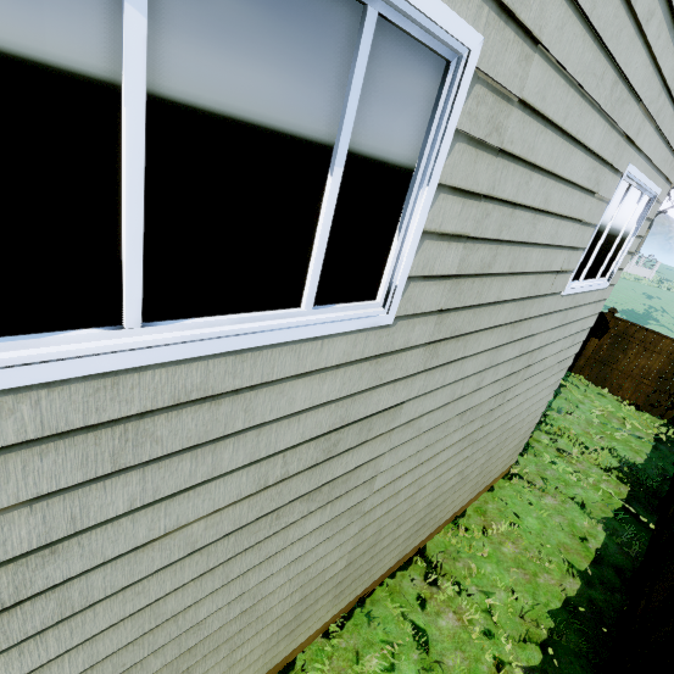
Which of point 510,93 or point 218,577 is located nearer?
point 510,93

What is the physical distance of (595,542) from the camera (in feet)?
21.4

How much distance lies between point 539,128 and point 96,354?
8.62 ft

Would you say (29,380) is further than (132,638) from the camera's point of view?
No

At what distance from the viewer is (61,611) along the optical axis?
168cm

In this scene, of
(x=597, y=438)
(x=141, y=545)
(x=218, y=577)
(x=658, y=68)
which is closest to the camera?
(x=141, y=545)

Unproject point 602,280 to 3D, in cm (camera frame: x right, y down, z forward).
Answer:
(378, -79, 535)

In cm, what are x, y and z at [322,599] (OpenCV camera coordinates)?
(-13, 257, 380)

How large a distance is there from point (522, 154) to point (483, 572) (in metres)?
5.65

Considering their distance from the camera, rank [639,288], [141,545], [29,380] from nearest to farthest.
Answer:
[29,380] → [141,545] → [639,288]

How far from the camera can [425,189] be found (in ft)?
6.31

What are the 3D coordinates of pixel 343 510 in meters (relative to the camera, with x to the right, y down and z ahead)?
(0.06, 1.38, 3.09)

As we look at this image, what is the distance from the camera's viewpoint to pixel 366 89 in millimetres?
1504

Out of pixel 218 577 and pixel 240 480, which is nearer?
pixel 240 480

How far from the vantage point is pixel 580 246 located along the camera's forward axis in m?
3.89

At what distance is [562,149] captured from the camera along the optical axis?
8.72 ft

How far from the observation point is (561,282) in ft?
13.3

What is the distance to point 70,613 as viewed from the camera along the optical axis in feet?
5.63

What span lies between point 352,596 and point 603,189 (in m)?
5.03

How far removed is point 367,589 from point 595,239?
4993 mm

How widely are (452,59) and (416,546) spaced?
18.6ft

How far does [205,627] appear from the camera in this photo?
2.55m

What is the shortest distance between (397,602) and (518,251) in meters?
4.55
